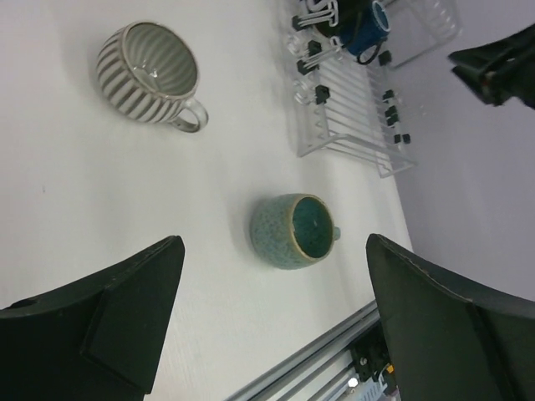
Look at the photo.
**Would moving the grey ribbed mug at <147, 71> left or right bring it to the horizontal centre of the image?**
Right.

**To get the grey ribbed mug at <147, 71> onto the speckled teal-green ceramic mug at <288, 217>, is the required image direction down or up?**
Down.

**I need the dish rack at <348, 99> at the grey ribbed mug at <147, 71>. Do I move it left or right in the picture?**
Left.

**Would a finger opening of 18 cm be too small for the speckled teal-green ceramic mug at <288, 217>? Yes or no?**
No.

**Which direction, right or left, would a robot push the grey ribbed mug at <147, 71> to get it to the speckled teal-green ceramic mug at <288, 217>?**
Right.

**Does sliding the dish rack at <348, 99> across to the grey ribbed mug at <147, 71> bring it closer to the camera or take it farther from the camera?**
Closer.

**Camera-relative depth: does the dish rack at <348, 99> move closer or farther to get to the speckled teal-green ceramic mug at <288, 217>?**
Closer.

